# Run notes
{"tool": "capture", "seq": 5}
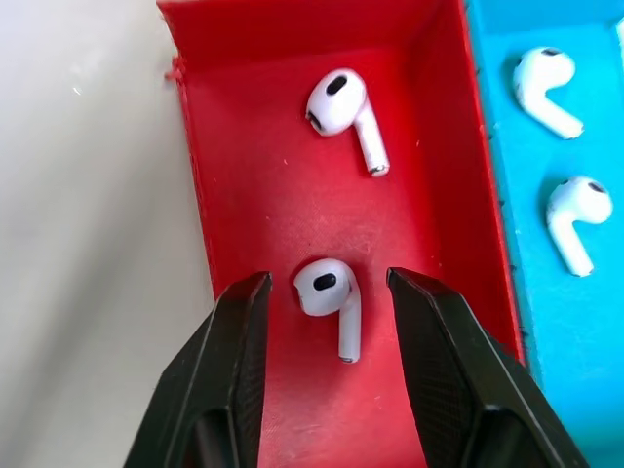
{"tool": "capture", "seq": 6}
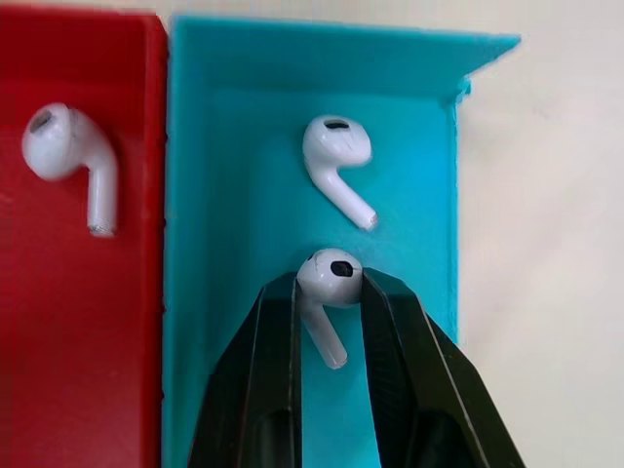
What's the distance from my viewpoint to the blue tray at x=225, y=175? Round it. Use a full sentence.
From the look of it, the blue tray at x=225, y=175 is 0.11 m from the camera.
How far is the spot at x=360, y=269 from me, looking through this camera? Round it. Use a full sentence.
The spot at x=360, y=269 has a depth from the camera of 0.09 m.
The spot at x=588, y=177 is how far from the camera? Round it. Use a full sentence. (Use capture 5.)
The camera sees the spot at x=588, y=177 at a depth of 0.14 m.
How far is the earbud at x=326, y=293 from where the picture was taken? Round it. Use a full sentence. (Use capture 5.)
The depth of the earbud at x=326, y=293 is 0.12 m.
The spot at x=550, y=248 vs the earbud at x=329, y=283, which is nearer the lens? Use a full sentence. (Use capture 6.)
Looking at the spot at x=550, y=248 and the earbud at x=329, y=283, what sits nearer the lens is the earbud at x=329, y=283.
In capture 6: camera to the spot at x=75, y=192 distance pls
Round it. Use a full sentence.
In camera coordinates, the spot at x=75, y=192 has a depth of 0.11 m.
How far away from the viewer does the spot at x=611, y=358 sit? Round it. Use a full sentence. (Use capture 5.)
The camera depth at the spot at x=611, y=358 is 0.14 m.
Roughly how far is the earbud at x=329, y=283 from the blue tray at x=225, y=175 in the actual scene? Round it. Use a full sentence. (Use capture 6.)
The 3D distance between the earbud at x=329, y=283 and the blue tray at x=225, y=175 comes to 0.05 m.
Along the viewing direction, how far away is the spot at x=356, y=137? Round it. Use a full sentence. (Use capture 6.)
From the lens, the spot at x=356, y=137 is about 0.10 m away.
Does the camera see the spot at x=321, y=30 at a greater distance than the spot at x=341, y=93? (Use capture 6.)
No
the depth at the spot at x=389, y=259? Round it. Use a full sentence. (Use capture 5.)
Seen from the camera, the spot at x=389, y=259 lies at a depth of 0.13 m.
